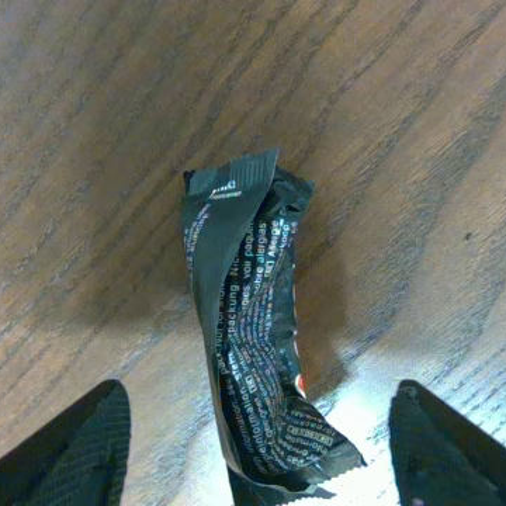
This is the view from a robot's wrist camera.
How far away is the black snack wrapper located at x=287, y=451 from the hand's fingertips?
11 millimeters
